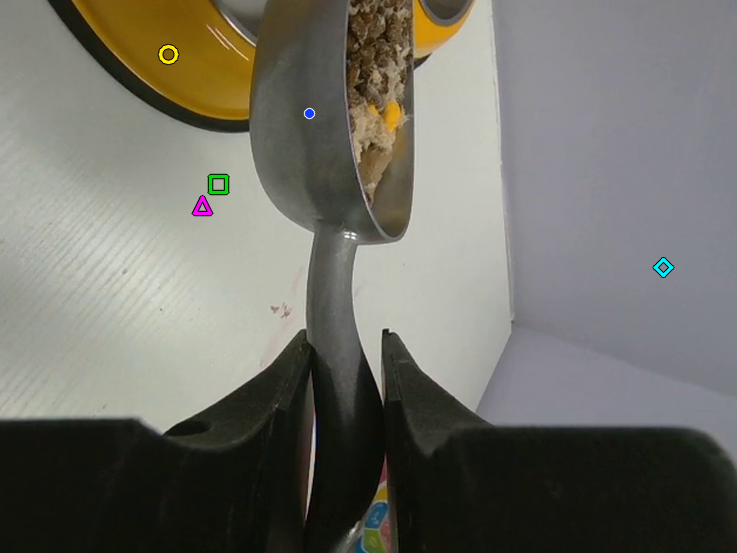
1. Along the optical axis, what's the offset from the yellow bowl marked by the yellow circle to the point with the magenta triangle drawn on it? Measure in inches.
Close to 2.3 in.
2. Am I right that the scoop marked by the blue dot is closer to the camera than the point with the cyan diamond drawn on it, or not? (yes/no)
yes
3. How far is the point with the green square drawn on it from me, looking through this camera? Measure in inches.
I'd say 11.0 in.
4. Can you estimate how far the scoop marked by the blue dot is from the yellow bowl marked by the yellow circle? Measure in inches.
approx 5.5 in
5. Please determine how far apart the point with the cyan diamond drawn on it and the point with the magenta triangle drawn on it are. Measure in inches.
Close to 30.2 in.
